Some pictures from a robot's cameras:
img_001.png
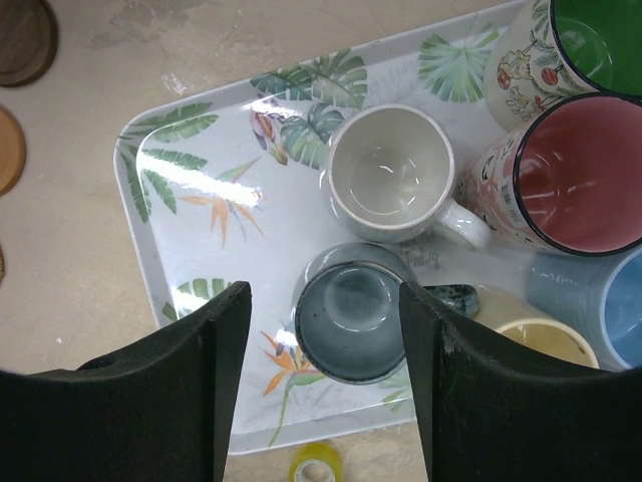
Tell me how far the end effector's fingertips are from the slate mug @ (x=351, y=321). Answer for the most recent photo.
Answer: about 18.7 cm
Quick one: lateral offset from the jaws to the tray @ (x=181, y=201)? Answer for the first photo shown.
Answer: left by 12.8 cm
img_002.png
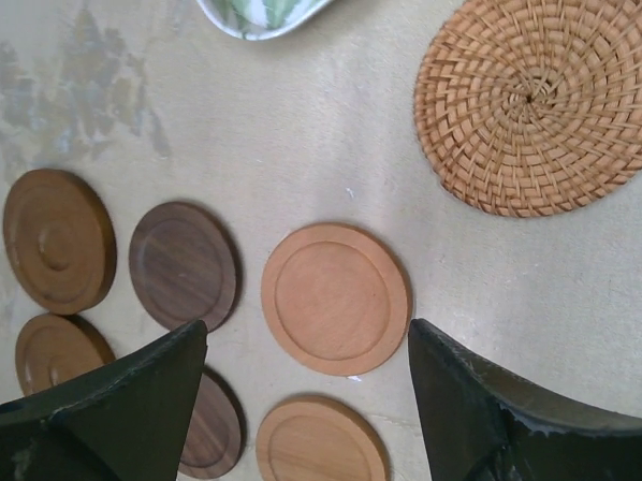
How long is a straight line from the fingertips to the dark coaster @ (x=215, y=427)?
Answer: about 18.0 cm
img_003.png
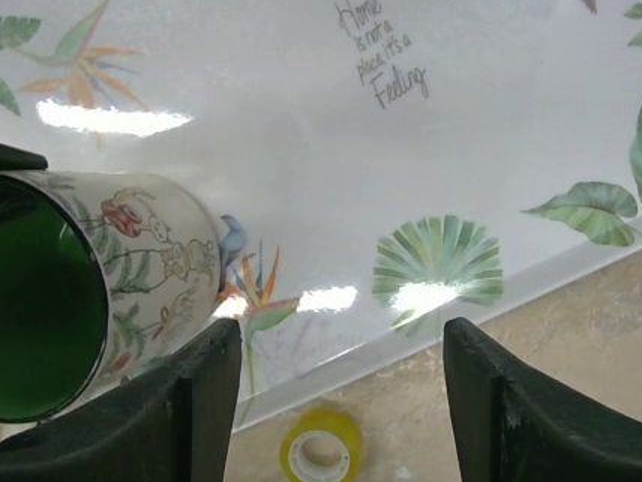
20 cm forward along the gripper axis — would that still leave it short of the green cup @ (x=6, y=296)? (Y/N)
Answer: N
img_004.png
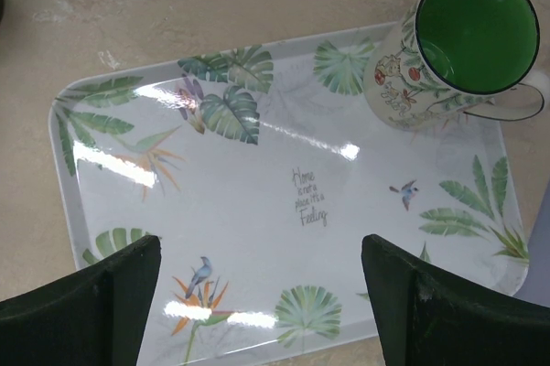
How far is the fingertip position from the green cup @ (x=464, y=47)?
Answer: about 32.0 cm
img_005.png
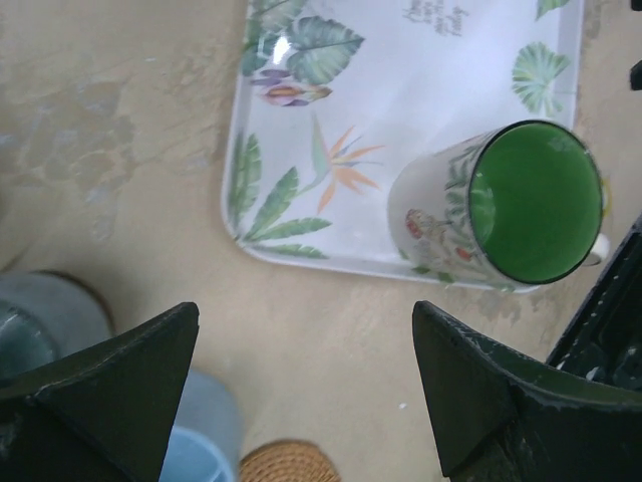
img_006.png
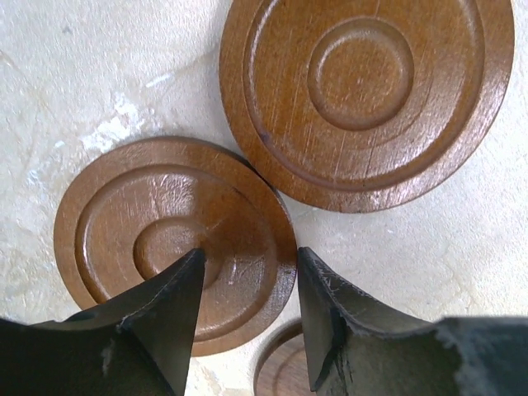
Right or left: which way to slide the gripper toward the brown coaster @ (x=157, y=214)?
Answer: left
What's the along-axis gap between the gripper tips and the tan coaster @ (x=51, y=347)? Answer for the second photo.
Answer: about 9.2 cm
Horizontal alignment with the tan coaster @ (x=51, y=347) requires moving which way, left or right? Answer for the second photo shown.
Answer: left
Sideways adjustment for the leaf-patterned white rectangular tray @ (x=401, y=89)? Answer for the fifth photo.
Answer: right by 7.5 cm
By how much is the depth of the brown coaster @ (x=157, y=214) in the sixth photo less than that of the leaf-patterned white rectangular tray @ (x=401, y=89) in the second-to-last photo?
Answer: 19.3 cm
